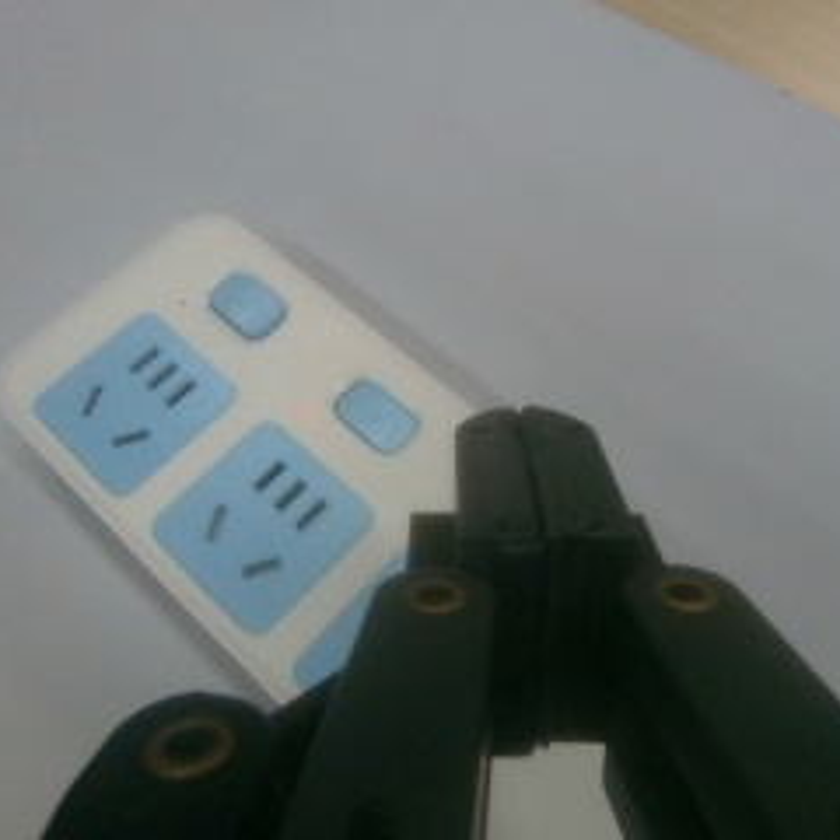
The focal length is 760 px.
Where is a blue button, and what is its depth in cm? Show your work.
Pixel: (379, 414)
Edges: (345, 388), (408, 444)
Size in pixels = sqrt((408 - 345)^2 + (444 - 388)^2) = 84 px
Actual size ≈ 1.9 cm
Distance = focal length * actual size / size in pixels = 760 * 1.9 / 84 = 17.2 cm
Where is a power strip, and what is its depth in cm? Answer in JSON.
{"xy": [166, 456], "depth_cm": 16.2}
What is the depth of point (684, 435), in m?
0.197
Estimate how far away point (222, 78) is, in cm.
25.1
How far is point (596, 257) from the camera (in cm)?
22.1
